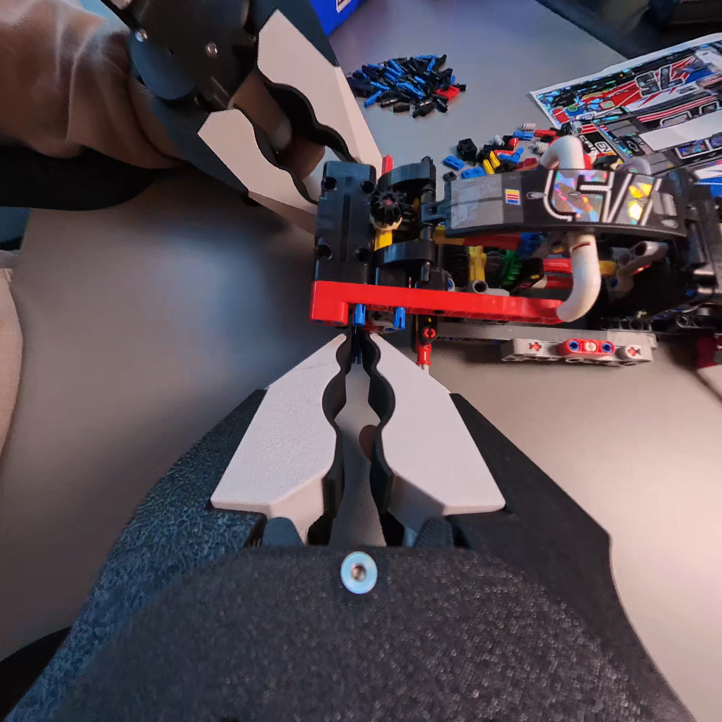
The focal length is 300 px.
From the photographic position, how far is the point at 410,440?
7.8cm

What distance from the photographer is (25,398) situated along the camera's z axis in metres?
0.190

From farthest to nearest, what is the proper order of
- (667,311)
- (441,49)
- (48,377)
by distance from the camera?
(441,49), (48,377), (667,311)

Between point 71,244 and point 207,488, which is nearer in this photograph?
point 207,488

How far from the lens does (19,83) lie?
216mm

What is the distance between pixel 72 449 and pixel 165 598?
185mm

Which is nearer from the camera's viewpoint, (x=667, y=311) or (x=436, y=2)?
(x=667, y=311)

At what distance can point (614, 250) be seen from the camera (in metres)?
0.139

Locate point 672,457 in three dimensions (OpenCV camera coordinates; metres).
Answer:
(0.149, 0.046, 0.145)

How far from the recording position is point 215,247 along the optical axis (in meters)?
0.234

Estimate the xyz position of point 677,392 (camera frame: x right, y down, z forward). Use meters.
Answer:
(0.165, 0.016, 0.158)

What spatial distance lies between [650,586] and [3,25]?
18.99 inches

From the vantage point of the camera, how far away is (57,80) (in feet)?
0.707

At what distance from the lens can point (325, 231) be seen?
0.435 feet

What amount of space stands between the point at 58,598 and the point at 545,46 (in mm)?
582

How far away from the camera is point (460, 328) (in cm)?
15.4

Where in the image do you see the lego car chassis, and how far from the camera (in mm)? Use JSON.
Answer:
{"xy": [449, 254], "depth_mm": 152}

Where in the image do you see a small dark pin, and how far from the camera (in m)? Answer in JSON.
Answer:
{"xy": [356, 353], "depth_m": 0.126}

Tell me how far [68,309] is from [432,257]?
0.259m
